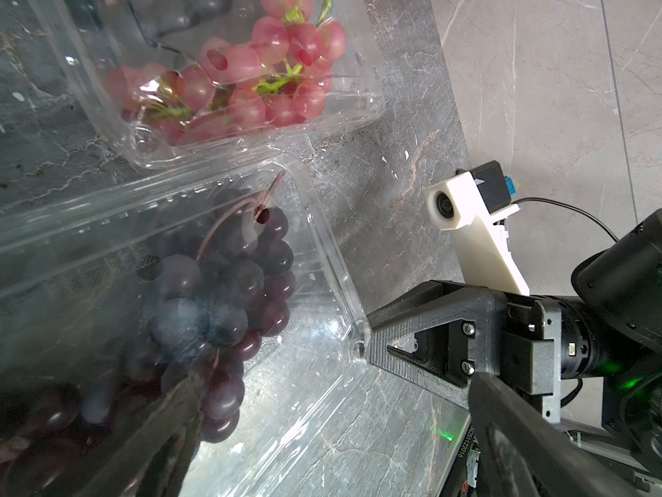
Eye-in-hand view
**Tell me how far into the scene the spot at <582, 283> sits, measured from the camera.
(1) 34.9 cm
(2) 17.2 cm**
(2)

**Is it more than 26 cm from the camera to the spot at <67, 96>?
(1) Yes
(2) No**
(2)

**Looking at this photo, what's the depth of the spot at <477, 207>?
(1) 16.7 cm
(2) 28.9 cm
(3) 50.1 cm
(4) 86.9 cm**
(1)

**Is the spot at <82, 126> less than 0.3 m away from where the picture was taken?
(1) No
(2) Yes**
(2)

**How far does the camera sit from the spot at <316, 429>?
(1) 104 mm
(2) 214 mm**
(2)

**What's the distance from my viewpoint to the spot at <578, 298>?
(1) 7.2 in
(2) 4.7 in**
(1)

